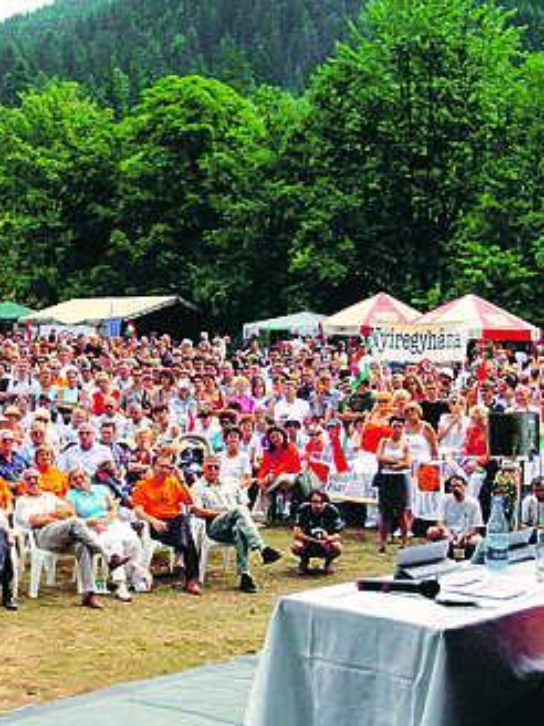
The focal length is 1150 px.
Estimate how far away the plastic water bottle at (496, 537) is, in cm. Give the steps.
Edge pixels: (496, 495), (496, 571)
True size ≈ 25.7 cm
Size in the image = 571 - 495 = 76 px
Distance = focal length · true size / size in the image = 1150 · 25.7 / 76 = 388.9 cm
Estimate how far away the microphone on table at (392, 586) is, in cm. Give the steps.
Edge pixels: (356, 586), (440, 588)
True size ≈ 25.7 cm
Size in the image = √((440 - 356)² + (588 - 586)²) = 84 px
Distance = focal length · true size / size in the image = 1150 · 25.7 / 84 = 351.8 cm
